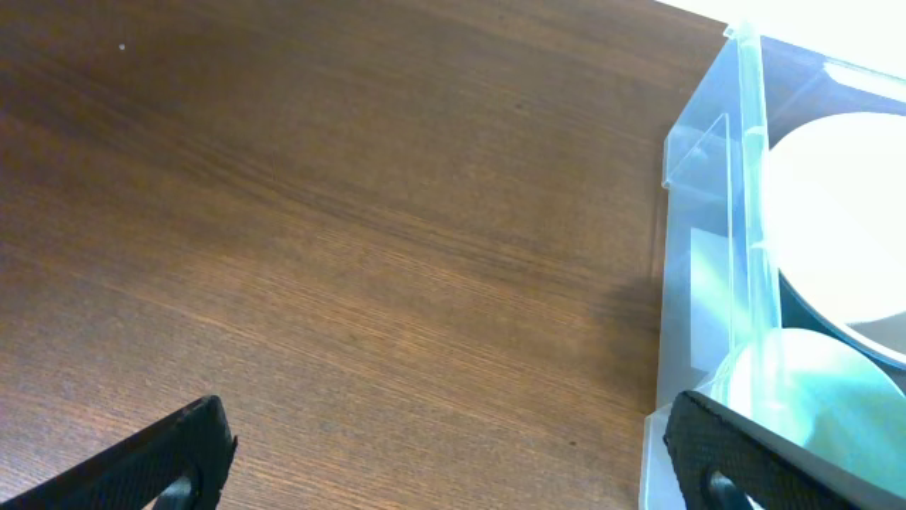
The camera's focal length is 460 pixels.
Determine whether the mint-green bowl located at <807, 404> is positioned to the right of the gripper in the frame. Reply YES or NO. YES
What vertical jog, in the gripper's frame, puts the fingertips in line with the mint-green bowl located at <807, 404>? down: 15.7 cm
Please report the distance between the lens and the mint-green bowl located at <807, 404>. 31.3 cm
